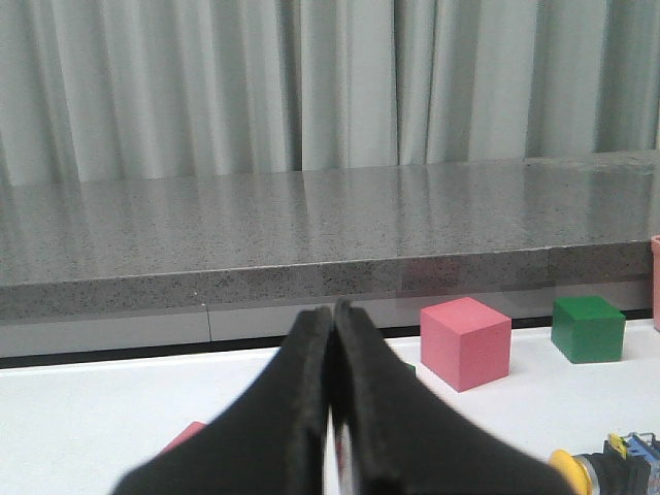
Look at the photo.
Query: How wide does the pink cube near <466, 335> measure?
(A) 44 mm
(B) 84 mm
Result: (B)
